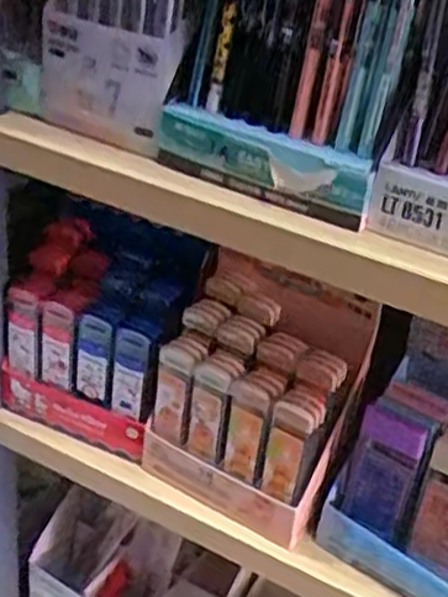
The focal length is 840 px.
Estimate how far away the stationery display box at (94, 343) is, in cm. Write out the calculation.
Edge pixels: (131, 214), (54, 428)
Physical size ≈ 18.0 cm
Size in pixels = √((131 − 54)² + (428 − 214)²) = 227 px
Distance = focal length × physical size / size in pixels = 840 × 18.0 / 227 = 66.6 cm
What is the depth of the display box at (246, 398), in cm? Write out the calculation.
Edge pixels: (299, 273), (208, 506)
Physical size ≈ 18.5 cm
Size in pixels = √((299 − 208)² + (506 − 273)²) = 250 px
Distance = focal length × physical size / size in pixels = 840 × 18.5 / 250 = 62.2 cm
